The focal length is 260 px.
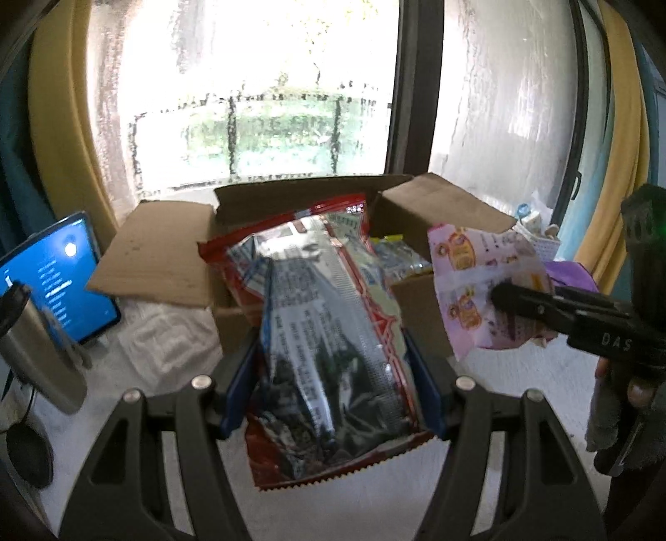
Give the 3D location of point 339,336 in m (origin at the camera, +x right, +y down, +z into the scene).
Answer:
(0.004, 0.024, 0.090)

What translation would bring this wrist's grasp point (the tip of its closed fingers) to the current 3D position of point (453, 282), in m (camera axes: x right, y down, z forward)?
(0.084, -0.026, 0.027)

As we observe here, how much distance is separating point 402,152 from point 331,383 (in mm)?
472

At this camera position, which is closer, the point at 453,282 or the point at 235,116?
the point at 453,282

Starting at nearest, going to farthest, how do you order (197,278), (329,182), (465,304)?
(465,304) < (197,278) < (329,182)

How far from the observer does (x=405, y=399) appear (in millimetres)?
80

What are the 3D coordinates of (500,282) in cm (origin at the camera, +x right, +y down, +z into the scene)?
(11.6, 0.9, 14.5)

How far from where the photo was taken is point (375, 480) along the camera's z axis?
6.92 inches

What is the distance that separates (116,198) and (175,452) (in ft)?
1.474

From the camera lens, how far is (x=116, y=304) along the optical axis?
27.1 cm

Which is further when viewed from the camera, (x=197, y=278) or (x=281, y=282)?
(x=197, y=278)

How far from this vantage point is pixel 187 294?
176 mm

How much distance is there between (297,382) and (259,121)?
0.431 metres

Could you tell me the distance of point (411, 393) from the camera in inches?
3.24

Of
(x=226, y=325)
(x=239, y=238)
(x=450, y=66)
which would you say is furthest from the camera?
(x=450, y=66)

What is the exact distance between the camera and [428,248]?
1.092 ft

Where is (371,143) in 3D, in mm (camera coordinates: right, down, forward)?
(85, -252, 463)

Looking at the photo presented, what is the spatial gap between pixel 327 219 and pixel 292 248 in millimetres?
31

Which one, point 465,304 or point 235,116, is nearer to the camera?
point 465,304

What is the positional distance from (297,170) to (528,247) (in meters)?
0.408

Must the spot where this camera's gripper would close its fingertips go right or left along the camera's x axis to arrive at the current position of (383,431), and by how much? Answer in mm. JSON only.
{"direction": "right", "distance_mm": 20}

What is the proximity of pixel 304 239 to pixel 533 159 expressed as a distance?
84.9cm

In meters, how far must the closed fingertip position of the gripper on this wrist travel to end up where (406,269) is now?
0.199

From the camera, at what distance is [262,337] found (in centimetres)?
9.2

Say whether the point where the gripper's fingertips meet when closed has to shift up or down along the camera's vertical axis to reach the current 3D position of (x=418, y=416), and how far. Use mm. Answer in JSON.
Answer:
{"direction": "down", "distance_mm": 19}

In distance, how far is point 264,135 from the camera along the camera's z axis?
1.298 feet

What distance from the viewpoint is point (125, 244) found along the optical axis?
7.65 inches
